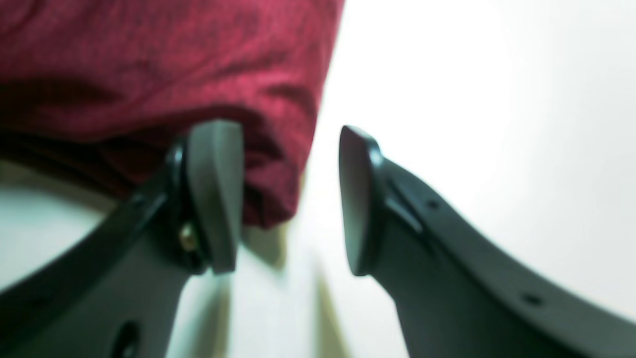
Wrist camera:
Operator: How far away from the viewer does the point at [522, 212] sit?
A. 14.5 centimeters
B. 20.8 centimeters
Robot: A
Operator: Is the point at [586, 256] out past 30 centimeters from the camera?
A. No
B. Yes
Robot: A
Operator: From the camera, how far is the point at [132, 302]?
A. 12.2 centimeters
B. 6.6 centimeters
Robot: B
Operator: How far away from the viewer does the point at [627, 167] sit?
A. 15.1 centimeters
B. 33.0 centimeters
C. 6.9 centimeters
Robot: A
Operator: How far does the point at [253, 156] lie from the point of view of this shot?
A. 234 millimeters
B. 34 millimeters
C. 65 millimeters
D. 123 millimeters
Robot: D
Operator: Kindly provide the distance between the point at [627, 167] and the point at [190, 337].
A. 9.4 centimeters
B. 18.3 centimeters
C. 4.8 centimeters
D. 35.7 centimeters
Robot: B
